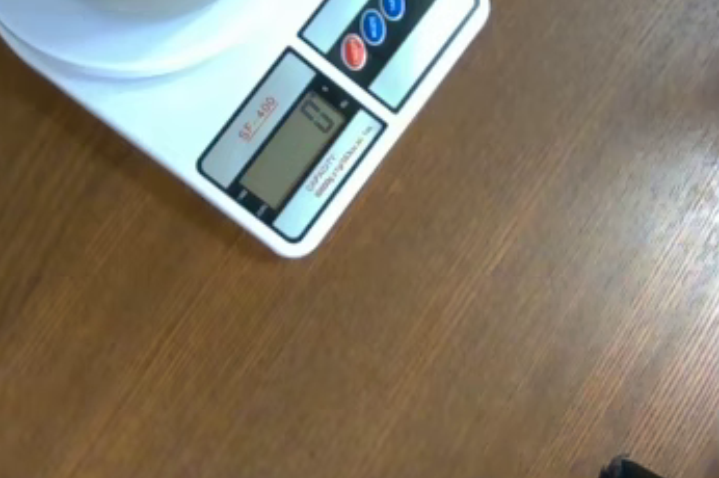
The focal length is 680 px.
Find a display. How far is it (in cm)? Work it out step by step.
Position in the image: (306, 134)
Endpoints: (257, 197), (327, 104)
Size in pixels = √((327 - 257)² + (197 - 104)²) = 116 px
True size ≈ 5.1 cm
Distance = focal length · true size / size in pixels = 680 · 5.1 / 116 = 29.9 cm
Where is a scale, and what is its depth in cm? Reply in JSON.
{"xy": [264, 88], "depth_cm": 29.2}
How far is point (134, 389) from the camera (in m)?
0.30
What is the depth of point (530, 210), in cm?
31.0
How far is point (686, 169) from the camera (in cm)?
31.3
